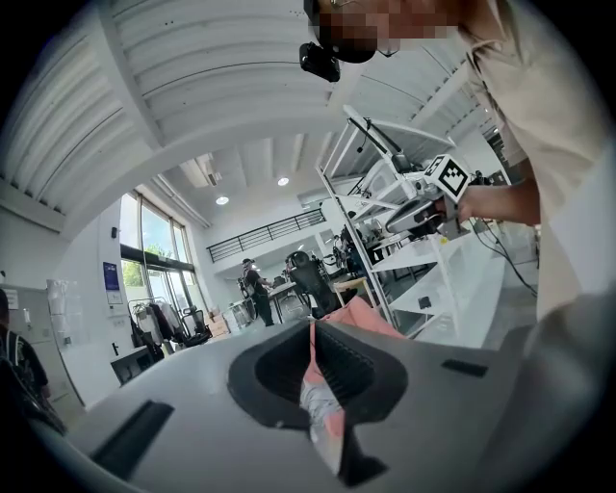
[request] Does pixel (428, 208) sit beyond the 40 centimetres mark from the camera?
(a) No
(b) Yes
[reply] (a)
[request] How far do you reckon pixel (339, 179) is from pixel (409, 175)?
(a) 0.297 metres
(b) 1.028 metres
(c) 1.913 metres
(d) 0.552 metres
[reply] (d)
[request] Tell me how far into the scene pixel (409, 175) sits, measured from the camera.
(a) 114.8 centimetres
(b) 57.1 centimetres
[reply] (b)
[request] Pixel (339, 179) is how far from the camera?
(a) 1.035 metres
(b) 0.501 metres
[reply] (a)
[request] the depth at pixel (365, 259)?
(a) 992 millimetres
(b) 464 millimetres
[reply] (a)
